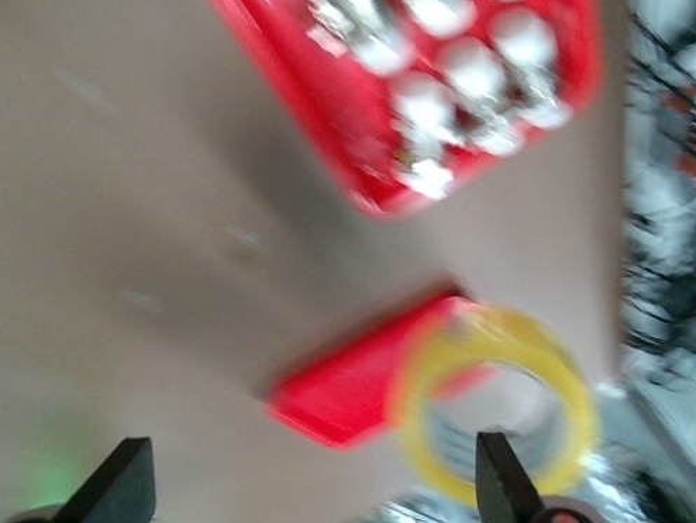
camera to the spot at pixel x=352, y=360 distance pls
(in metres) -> roughly 0.760 meters
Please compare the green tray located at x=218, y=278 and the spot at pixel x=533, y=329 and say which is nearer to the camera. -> not in frame
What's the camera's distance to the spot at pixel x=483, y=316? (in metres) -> roughly 0.324 meters
